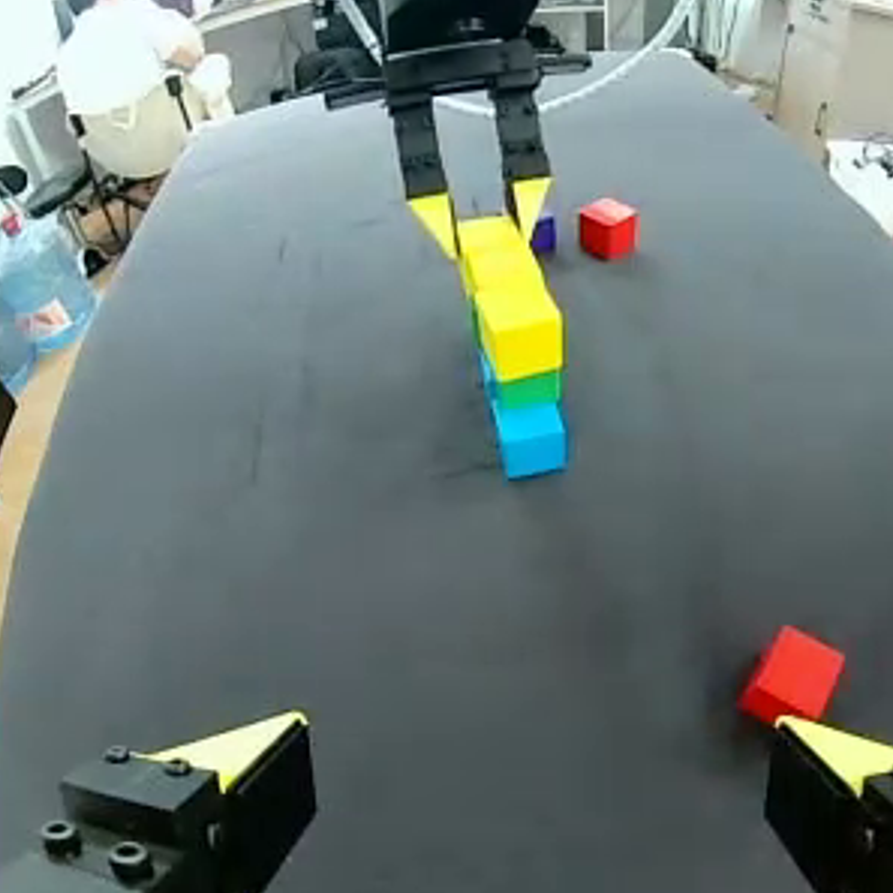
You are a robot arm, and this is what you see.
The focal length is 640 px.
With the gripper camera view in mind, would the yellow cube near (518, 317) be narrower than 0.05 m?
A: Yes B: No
A

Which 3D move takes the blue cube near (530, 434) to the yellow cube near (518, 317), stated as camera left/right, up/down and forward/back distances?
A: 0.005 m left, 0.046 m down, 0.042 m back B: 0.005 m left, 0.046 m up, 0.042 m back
B

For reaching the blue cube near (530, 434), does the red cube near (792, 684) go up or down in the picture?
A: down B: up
B

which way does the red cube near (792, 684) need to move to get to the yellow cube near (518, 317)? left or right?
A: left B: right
A

